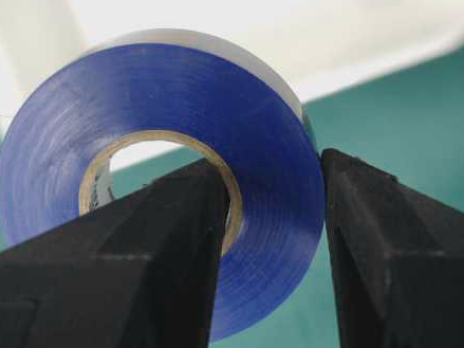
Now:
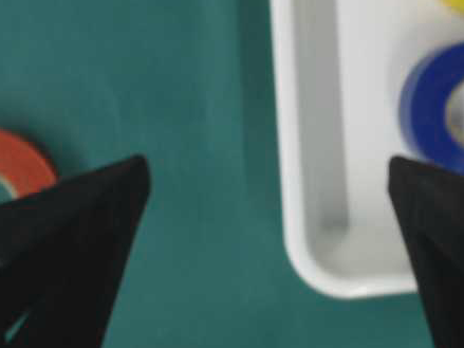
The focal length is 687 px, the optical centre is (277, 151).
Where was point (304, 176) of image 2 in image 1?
[12, 59]
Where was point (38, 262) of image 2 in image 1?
on the gripper
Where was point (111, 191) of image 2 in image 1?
on the gripper
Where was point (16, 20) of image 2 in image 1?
out of view
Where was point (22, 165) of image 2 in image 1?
out of view
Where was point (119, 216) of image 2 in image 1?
on the gripper
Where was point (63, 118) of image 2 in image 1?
out of view
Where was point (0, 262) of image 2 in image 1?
on the gripper
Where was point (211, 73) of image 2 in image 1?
out of view
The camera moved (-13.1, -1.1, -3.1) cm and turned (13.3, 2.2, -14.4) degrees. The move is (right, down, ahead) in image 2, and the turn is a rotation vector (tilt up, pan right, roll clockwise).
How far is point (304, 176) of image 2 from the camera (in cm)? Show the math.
Match in image 1: (12, 59)
Lens distortion: small
Corrected for the turn = (12, 59) rotated by (-13.3, -2.2, 14.4) degrees = (-3, 151)
Shift in x = -3 - 304 = -307 px
Pixels from centre = -3 - 277 = -280 px
Depth = (focal length * move right - pixels from centre * move ahead) / shift = (687 * (-13.1) - (-280) * (-3.1)) / (-307) = (-8999.7 - 868) / (-307) = -9867.7 / (-307) = 32.1 cm
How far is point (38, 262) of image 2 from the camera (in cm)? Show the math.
Match in image 1: it moves with the camera, so can't triangulate
Depth: about 9.9 cm
